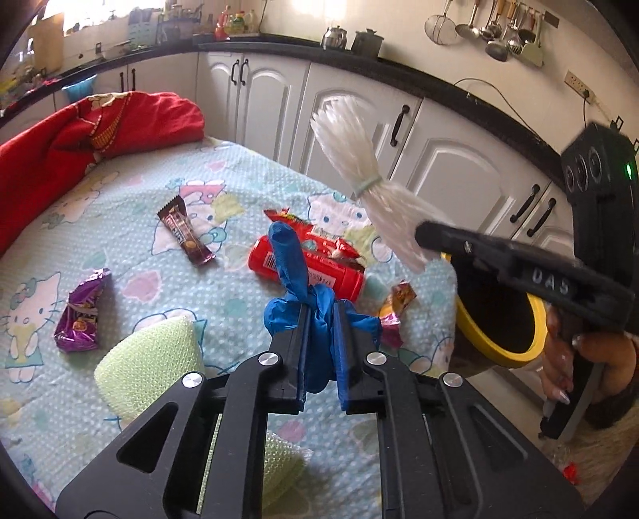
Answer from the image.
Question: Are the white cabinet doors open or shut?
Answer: Shut

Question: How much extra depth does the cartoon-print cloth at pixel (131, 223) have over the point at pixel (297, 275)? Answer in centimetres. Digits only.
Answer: 7.8

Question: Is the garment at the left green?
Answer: No, it's red

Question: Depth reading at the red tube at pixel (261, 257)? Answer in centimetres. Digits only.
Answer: 18.7

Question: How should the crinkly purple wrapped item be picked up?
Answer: Gently, without crushing it

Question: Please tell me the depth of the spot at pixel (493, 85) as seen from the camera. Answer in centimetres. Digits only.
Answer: 65.6

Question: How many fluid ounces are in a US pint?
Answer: 16

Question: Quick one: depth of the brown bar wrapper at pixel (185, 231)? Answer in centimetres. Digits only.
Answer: 19.9

